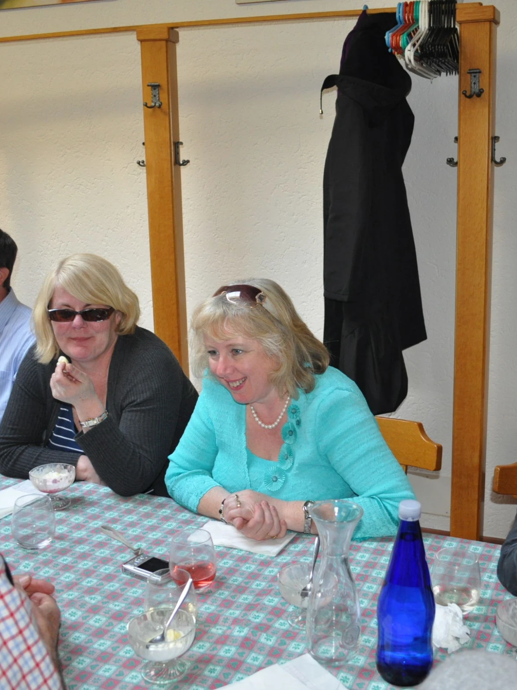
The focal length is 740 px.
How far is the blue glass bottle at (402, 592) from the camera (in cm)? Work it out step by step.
Edge pixels: (409, 499), (404, 686)
Physical span ≈ 30.7 cm
Span in pixels = √((409 − 404)² + (686 − 499)²) = 187 px
Distance = focal length × physical span ÷ span in pixels = 740 × 30.7 ÷ 187 = 121.5 cm
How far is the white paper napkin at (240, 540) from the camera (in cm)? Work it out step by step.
Edge pixels: (202, 526), (290, 540)
Physical span ≈ 20.5 cm
Span in pixels = √((290 − 202)² + (540 − 526)²) = 89 px
Distance = focal length × physical span ÷ span in pixels = 740 × 20.5 ÷ 89 = 170.4 cm
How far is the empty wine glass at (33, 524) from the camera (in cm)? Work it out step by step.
Edge pixels: (33, 494), (33, 549)
Physical span ≈ 12.5 cm
Span in pixels = 549 − 494 = 55 px
Distance = focal length × physical span ÷ span in pixels = 740 × 12.5 ÷ 55 = 168.2 cm
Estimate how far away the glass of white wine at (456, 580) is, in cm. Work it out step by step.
Edge pixels: (463, 547), (464, 613)
Physical span ≈ 12.6 cm
Span in pixels = √((464 − 463)² + (613 − 547)²) = 66 px
Distance = focal length × physical span ÷ span in pixels = 740 × 12.6 ÷ 66 = 141.3 cm
